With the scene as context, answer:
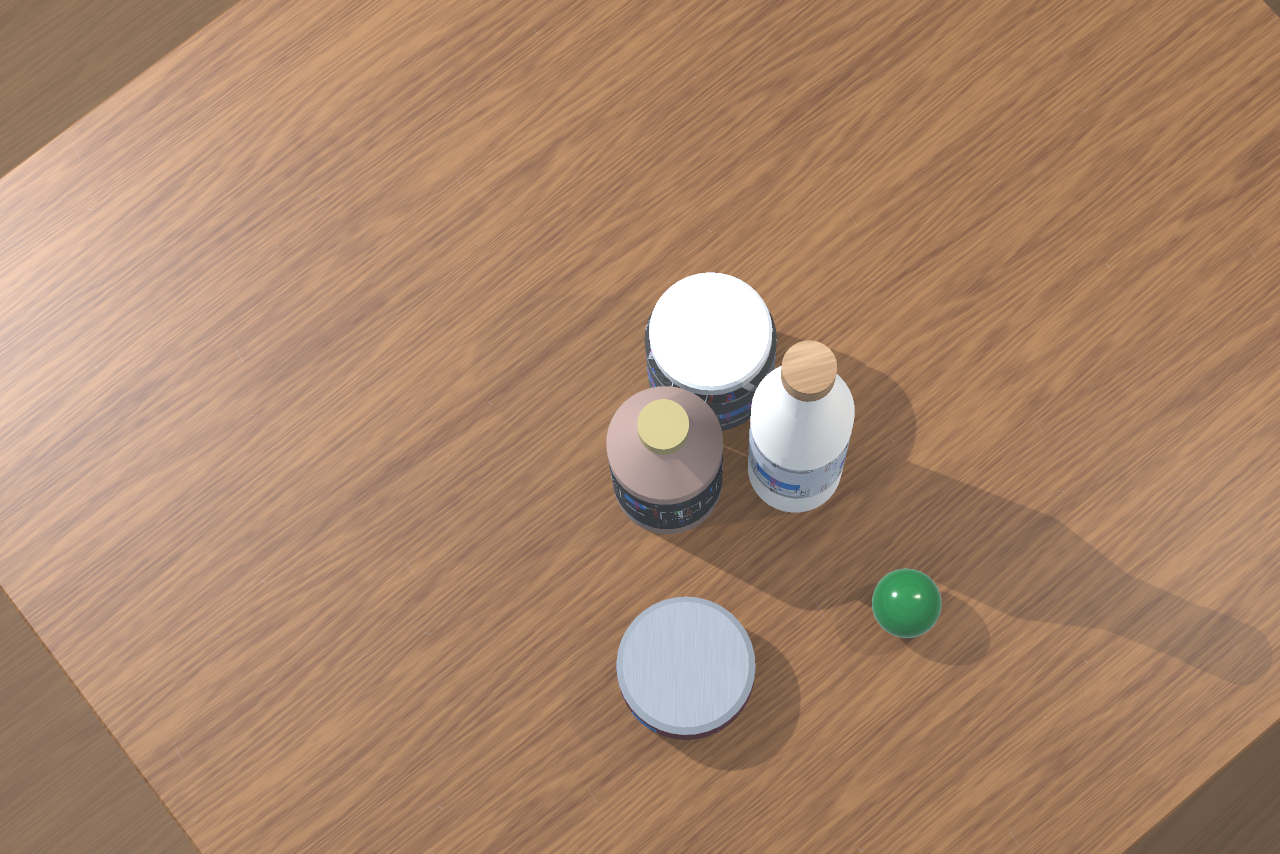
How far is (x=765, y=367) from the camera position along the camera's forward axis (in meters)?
1.418

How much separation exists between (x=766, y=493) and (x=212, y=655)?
363 mm

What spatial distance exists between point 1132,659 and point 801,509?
0.738 ft

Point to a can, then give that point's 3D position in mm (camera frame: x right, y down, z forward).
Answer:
(686, 668), at (28, 147, 1417)

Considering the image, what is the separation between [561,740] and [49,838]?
80.4 cm

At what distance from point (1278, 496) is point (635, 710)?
1.407 ft

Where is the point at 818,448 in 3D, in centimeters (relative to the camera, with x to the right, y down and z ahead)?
(10.2, 1.2, 133.3)

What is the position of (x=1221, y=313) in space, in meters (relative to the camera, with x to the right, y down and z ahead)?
(0.375, -0.073, 1.499)

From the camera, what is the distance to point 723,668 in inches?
55.77

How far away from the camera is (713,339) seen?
1.405 meters

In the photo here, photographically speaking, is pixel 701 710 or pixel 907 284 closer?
pixel 701 710

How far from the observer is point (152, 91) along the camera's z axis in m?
1.561

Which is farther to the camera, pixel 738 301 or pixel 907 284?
pixel 907 284

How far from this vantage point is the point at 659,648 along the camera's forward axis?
4.661 ft

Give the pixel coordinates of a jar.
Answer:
(712,343)

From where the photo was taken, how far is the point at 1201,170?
1.524 metres

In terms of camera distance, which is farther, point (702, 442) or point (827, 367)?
point (702, 442)

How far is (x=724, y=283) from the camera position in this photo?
1.414m

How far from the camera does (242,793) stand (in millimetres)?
1441
